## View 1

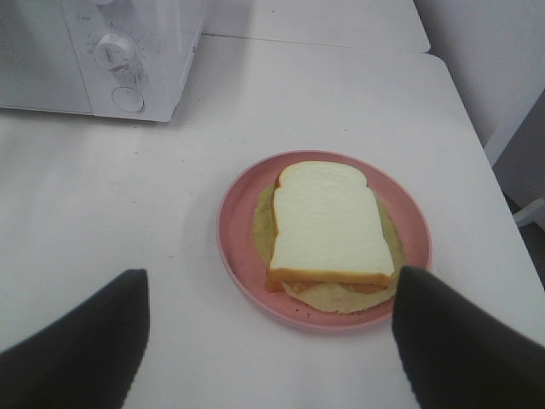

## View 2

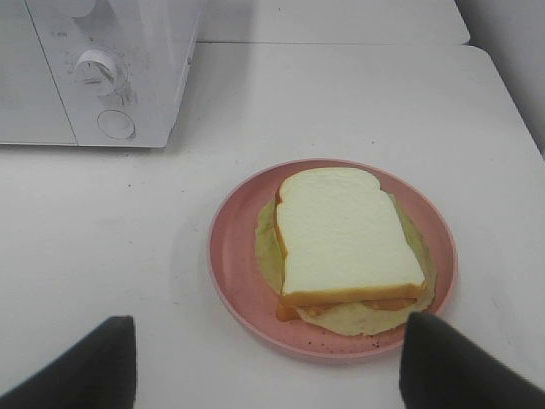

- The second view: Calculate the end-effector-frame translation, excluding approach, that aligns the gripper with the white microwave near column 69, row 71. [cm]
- The sideways and vertical offset from the gripper's axis to the white microwave near column 69, row 71 is 17.4 centimetres to the left and 3.6 centimetres up.
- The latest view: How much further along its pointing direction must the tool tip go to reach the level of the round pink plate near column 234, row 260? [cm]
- Along where the gripper points, the separation between its tips and the round pink plate near column 234, row 260 is 29.7 centimetres.
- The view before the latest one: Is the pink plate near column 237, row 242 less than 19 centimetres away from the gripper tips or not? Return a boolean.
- false
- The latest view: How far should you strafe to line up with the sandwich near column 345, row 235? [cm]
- To line the gripper up with the sandwich near column 345, row 235, it needs to move 6.8 centimetres to the right.
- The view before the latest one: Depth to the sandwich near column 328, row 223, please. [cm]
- The sandwich near column 328, row 223 lies at roughly 39.4 centimetres from the camera.
